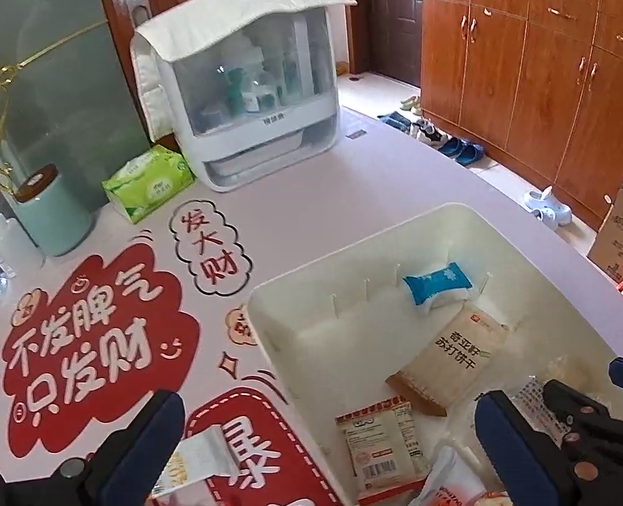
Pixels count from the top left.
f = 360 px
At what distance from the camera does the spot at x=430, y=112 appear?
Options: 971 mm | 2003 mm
2003 mm
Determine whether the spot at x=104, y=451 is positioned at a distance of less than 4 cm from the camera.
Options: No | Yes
No
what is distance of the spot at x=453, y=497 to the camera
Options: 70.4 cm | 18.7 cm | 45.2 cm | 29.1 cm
18.7 cm
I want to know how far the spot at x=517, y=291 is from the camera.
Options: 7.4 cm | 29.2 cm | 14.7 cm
29.2 cm
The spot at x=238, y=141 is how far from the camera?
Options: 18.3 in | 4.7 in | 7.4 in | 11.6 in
18.3 in
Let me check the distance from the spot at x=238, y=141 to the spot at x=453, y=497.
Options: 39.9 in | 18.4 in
18.4 in
